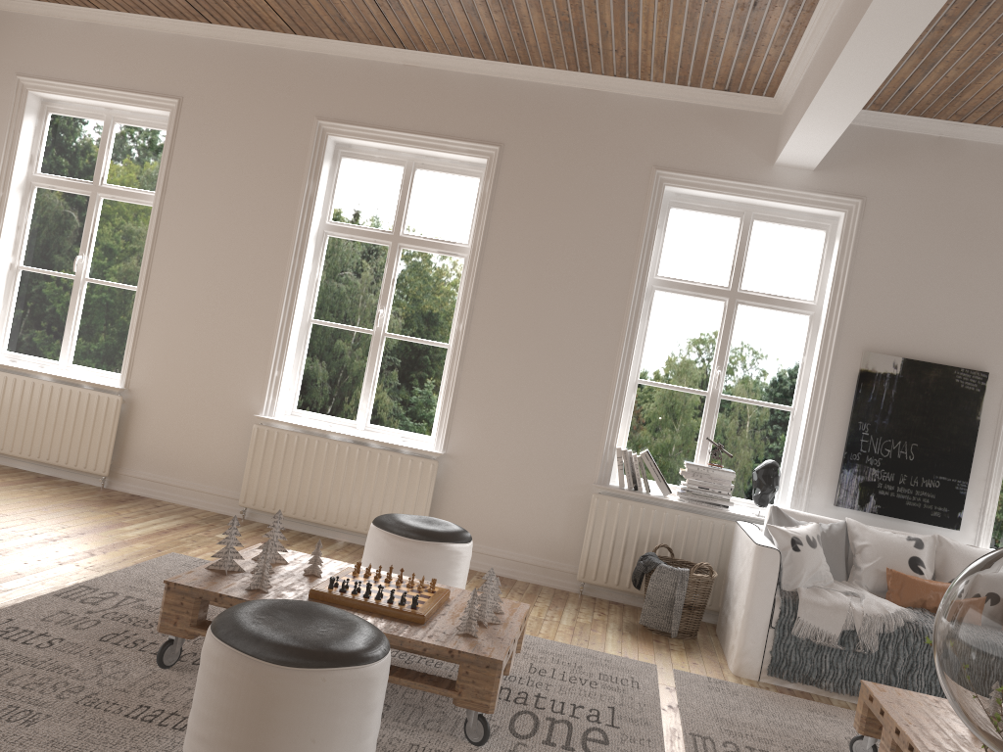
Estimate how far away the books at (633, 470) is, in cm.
526.5
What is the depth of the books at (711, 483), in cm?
521.3
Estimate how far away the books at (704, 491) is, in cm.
521.4
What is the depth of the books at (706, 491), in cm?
518.6
